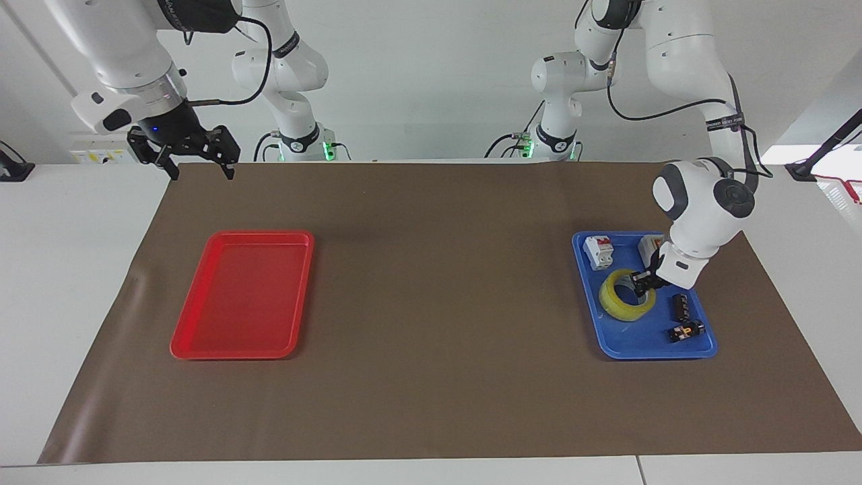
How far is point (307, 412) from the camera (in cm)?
82.6
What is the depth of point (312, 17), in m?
1.49
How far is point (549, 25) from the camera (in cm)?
154.8
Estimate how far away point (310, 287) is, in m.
0.98
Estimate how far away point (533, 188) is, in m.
1.20
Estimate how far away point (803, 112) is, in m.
1.95
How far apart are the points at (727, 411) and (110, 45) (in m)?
1.18
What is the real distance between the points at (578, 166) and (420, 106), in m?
0.85
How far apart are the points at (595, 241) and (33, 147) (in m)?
2.42
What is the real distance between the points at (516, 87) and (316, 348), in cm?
138.0
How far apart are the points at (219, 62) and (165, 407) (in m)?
1.32
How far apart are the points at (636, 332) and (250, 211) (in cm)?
101.9
